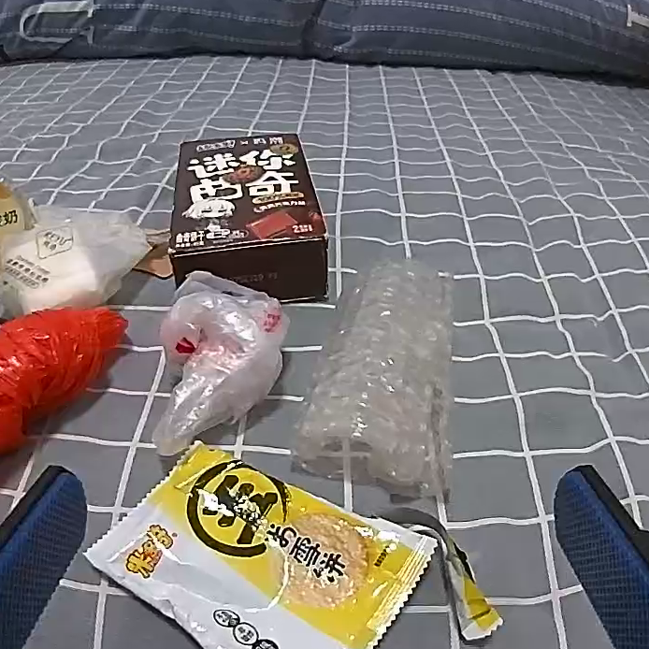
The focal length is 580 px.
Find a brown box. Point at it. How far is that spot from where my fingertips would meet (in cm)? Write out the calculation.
Where the fingertips would meet: at (329, 473), depth ~ 12.9 cm
Brown box: at (246, 218), depth ~ 33.4 cm
Forward = object depth - fingertip depth = 33.4 - 12.9 = 20.5 cm
Right of the fingertips ~ -4.7 cm
Down from the fingertips ~ -9.3 cm
Distance = sqrt(forward**2 + right**2 + down**2) = sqrt(20.5**2 + (-4.7)**2 + (-9.3)**2) = 23.0 cm
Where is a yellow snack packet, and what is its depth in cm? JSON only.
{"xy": [288, 585], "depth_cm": 20.3}
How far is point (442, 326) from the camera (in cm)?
29.9
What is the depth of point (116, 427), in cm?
26.4
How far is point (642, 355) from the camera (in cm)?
32.7
